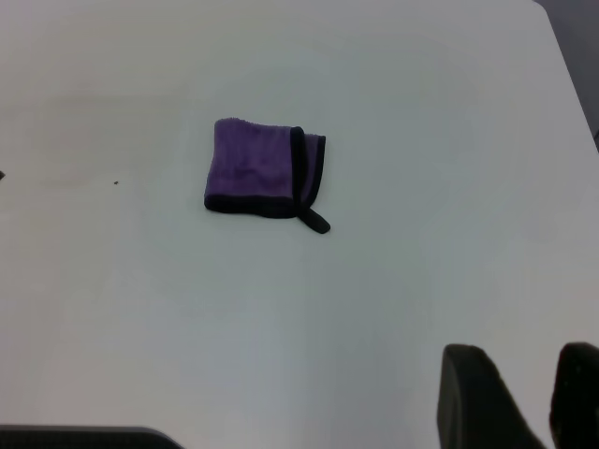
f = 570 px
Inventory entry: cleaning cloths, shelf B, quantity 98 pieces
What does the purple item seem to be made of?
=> Soft fabric
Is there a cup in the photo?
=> No, there is no cup in view.
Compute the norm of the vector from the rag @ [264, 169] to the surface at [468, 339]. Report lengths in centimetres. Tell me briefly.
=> Somewhere around 25.4 centimetres.
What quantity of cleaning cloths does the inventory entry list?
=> 98 pieces
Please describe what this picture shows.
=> A folded purple cloth with black edging lies on a pale, smooth surface, with dark gripper parts showing at the bottom of the view.
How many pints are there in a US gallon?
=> There are 8 pints in a US gallon.
